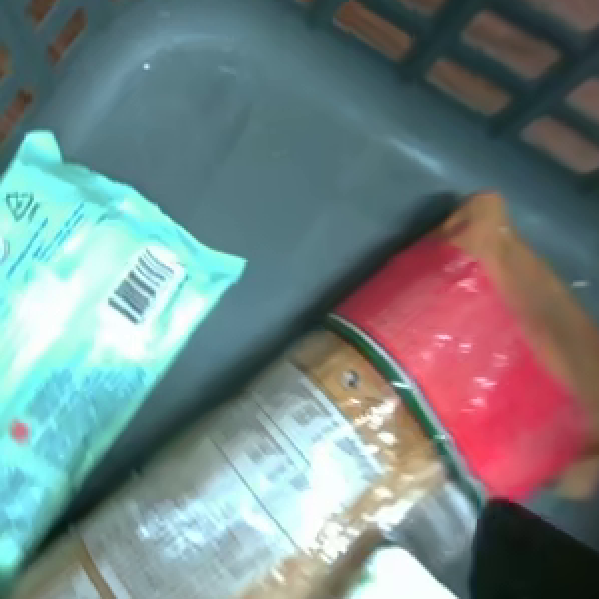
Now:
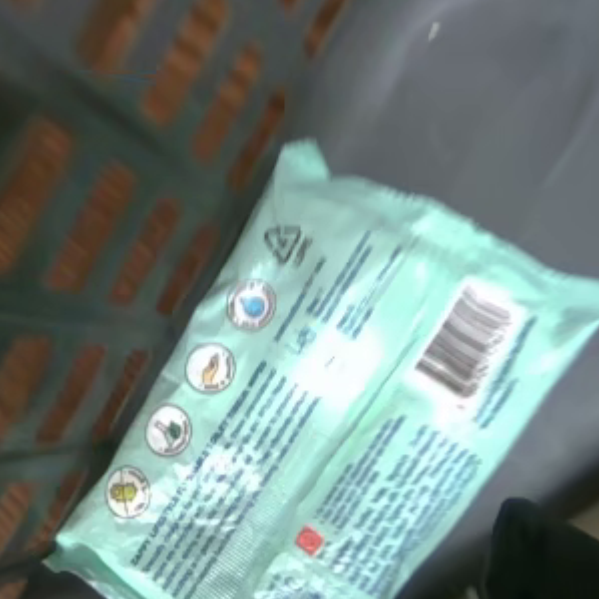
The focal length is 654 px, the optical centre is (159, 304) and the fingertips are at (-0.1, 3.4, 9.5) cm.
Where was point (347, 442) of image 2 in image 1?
[53, 356]
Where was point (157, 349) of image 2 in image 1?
out of view
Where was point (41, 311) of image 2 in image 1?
out of view
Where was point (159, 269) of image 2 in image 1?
out of view
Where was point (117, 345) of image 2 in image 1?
out of view
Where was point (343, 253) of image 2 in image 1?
[63, 217]
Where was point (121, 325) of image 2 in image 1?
out of view
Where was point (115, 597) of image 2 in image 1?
out of view
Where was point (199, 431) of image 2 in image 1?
out of view
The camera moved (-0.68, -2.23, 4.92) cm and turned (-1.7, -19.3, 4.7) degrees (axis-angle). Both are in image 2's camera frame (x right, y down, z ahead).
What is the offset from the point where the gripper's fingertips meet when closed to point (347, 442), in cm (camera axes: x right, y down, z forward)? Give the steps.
In image 1: (53, 356)
Lens distortion: small
With the camera's turn undone = (53, 356) rotated by (1.7, 19.3, -4.7) degrees = (279, 336)
Disparity in y = 336 - 442 = -106 px
Pixels from centre = 336 - 304 = 32 px
Depth = (focal length * move down - pixels from centre * move ahead) / disparity = (654 * (-2.23) - 32 * 4.92) / (-106) = (-1458.42 - 157.44) / (-106) = -1615.86 / (-106) = 15.2 cm
Right of the camera = (x - centre x) * depth / focal length = (347 - 159) * 15.2 / 654 = 4.4 cm
Down from the camera = (y - centre y) * depth / focal length = (442 - 304) * 15.2 / 654 = 3.2 cm
Offset = (right, down, depth) - fingertips = (4.4, 3.2, 15.2) - (-0.1, 3.4, 9.5) = (4.5, -0.2, 5.7) cm
Between the fingers? no
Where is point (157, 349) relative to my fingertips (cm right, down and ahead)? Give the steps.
In image 1: out of view, so can't triangulate
Depth by eye ≈ 17.3 cm
Right of the camera = (x - centre x) * depth / focal length = (157 - 159) * 17.3 / 654 = -0.1 cm
Down from the camera = (y - centre y) * depth / focal length = (349 - 304) * 17.3 / 654 = 1.2 cm
Offset = (right, down, depth) - fingertips = (-0.1, 1.2, 17.3) - (-0.1, 3.4, 9.5) = (0.0, -2.2, 7.8) cm
Between the fingers? no
